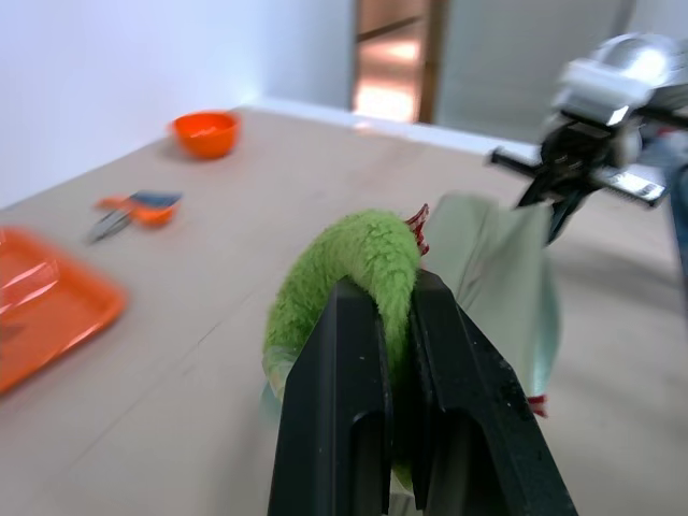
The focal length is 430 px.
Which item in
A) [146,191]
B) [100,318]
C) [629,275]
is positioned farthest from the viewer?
[146,191]

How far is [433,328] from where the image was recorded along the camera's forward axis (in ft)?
0.22

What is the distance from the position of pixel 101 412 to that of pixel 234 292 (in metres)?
0.15

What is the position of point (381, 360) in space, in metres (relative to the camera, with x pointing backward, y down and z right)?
(-0.063, 0.015, 0.005)

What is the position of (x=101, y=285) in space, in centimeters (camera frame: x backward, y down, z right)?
(-39.5, 2.4, -23.3)

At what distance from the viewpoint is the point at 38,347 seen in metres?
0.35

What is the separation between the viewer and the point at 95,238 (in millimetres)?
473

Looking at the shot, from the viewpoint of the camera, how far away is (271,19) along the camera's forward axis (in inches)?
33.44

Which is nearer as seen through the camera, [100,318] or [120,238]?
[100,318]

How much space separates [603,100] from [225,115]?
1.849 feet

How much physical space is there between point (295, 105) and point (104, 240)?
50.6 centimetres

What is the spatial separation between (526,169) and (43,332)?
42.4cm

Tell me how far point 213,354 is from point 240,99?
652 mm

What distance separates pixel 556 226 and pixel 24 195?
63.6 centimetres

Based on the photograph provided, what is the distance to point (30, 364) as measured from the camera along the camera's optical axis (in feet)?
1.07

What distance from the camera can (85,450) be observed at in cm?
28.6

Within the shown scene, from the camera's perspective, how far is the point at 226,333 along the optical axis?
0.37 metres

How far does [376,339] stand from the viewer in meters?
0.07

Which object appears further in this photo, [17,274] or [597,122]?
[17,274]

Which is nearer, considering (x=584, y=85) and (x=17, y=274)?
(x=584, y=85)

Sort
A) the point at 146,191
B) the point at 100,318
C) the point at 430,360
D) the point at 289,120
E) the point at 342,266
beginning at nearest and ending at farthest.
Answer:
the point at 430,360 < the point at 342,266 < the point at 100,318 < the point at 146,191 < the point at 289,120

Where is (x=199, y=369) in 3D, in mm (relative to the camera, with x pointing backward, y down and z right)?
(-340, 88, -120)

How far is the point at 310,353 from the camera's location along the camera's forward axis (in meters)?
0.07
